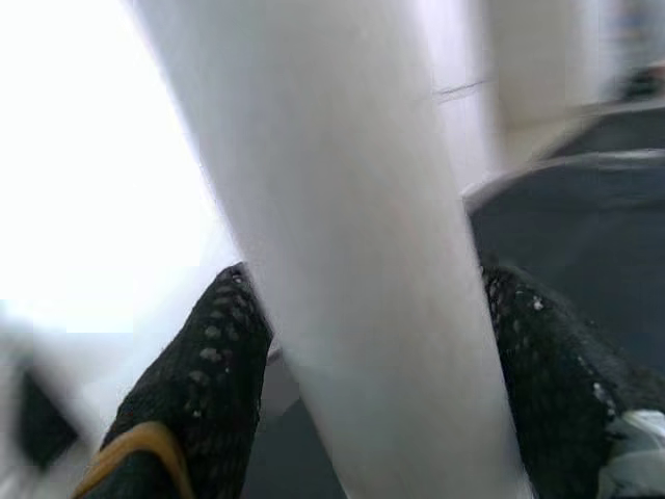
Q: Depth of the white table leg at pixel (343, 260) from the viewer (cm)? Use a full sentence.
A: The white table leg at pixel (343, 260) sits 5 cm from the camera.
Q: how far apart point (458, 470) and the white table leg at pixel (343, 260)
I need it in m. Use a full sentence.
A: Between point (458, 470) and the white table leg at pixel (343, 260), the distance is 0.04 m.
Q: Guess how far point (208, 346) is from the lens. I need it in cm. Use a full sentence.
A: Point (208, 346) sits 6 cm from the camera.
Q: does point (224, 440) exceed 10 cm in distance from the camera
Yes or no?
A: No
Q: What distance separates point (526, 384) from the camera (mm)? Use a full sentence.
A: Relative to the camera, point (526, 384) sits at a depth of 64 mm.
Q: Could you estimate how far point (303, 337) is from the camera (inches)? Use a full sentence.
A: Point (303, 337) sits 2 in from the camera.
